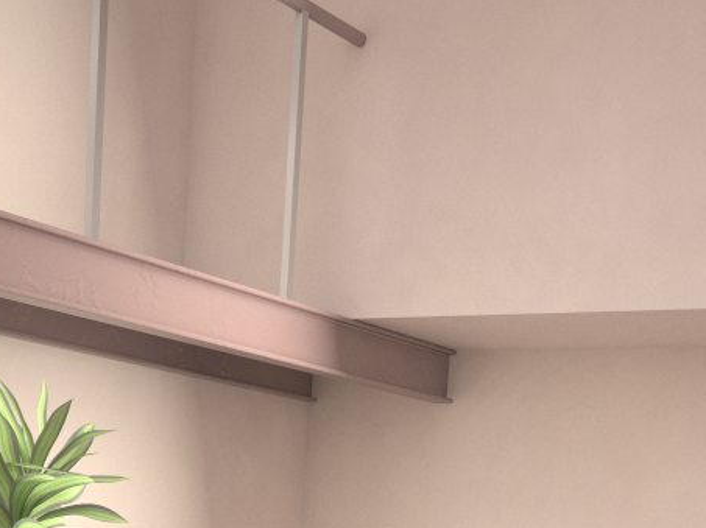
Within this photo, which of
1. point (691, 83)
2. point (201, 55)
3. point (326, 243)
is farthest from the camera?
point (201, 55)

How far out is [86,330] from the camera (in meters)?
5.26

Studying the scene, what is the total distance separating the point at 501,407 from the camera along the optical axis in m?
5.65

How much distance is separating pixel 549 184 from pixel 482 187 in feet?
0.85

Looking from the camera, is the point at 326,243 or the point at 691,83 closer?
the point at 691,83

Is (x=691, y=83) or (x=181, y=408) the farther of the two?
(x=181, y=408)

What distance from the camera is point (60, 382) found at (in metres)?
5.15

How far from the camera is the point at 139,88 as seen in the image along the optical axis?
5735 millimetres

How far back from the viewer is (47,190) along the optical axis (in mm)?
5332

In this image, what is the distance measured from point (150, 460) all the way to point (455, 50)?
180cm

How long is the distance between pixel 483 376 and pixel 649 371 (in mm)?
716

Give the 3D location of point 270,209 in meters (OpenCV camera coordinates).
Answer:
(-0.30, -0.18, 5.62)

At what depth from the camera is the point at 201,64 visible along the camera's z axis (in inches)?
234

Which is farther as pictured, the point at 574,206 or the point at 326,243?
the point at 326,243

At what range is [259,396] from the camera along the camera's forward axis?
235 inches

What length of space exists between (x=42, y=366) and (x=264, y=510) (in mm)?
1253

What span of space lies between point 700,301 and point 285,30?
1.99 m

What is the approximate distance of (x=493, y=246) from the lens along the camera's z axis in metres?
4.99

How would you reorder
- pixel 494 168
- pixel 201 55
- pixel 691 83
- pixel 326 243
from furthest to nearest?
1. pixel 201 55
2. pixel 326 243
3. pixel 494 168
4. pixel 691 83

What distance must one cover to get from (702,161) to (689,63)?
1.00 feet

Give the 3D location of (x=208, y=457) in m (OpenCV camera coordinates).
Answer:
(-0.58, 0.73, 5.71)

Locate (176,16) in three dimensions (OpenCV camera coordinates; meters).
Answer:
(-0.64, -0.86, 5.93)

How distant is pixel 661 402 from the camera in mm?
5236
